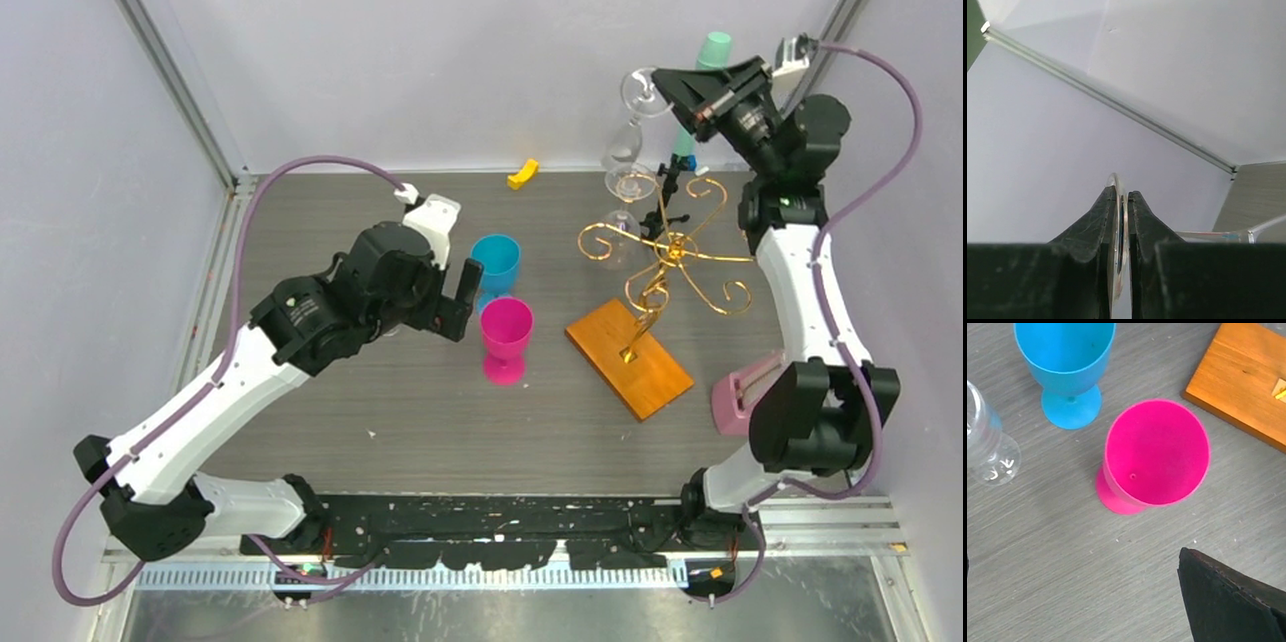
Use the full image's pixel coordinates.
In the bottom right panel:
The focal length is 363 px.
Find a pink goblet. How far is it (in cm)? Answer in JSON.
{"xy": [1154, 456], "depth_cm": 36.3}
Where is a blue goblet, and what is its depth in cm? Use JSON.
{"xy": [1064, 351], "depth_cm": 37.1}
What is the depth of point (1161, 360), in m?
0.456
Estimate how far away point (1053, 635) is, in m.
0.429
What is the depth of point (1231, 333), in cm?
43.9
